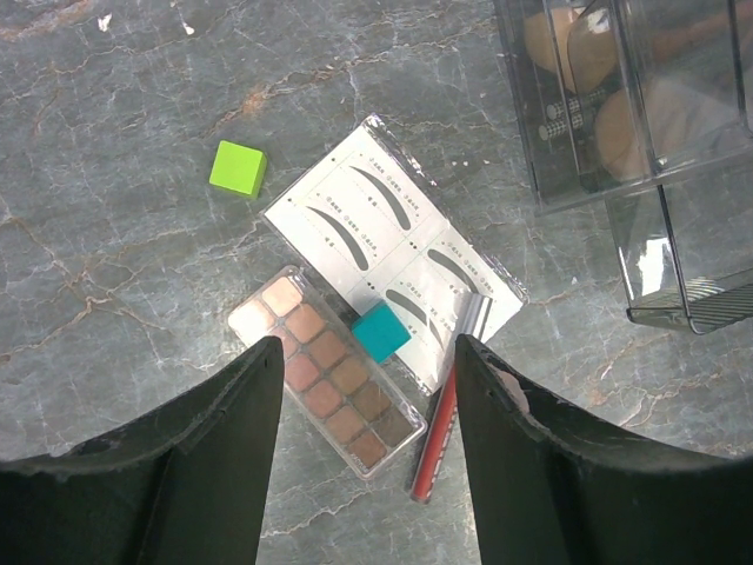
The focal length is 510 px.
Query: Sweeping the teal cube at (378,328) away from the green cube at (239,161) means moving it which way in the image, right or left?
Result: right
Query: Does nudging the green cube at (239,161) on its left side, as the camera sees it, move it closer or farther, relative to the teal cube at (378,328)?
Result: closer
